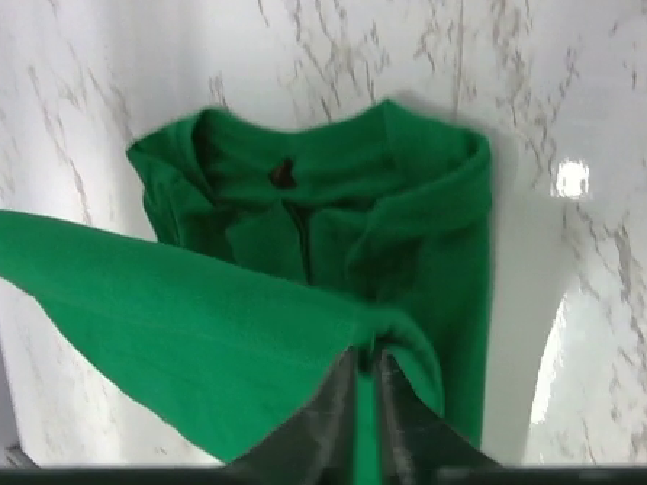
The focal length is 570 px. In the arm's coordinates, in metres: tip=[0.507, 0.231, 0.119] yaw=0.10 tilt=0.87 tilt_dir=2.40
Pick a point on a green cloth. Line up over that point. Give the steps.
Green cloth: pixel (315, 241)
Going straight down, the gripper lands at: (525, 285)
Gap right in the picture ≈ -0.103 m
Gap up in the picture ≈ 0.008 m
Picture right, in the arm's axes = (cos(yaw), sin(yaw)) = (cos(0.10), sin(0.10)) = (0.995, 0.100)
Picture up, in the arm's axes = (-sin(yaw), cos(yaw)) = (-0.100, 0.995)
Move = gap right × picture right + gap up × picture up = -0.103 × (0.995, 0.100) + 0.008 × (-0.100, 0.995) = (-0.103, -0.002) m
Target = tip + move = (0.507, 0.231) + (-0.103, -0.002) = (0.404, 0.229) m
Distance to move = √((-0.103)² + (-0.002)²) = 0.103 m
Already lined up (within 0.02 m)? 0.103 ≥ 0.02, so no
